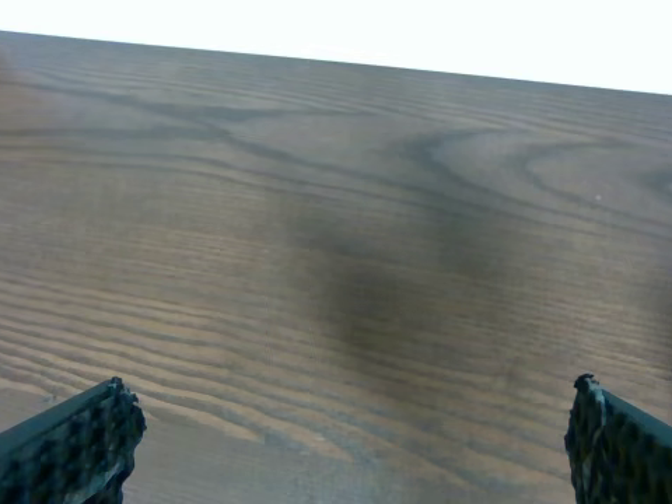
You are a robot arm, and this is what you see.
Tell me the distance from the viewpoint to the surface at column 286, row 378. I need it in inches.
~12.3 in
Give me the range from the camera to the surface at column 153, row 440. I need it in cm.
~30.2 cm
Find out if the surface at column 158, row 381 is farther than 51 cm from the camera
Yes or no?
No
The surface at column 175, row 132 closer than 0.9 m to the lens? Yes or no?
Yes
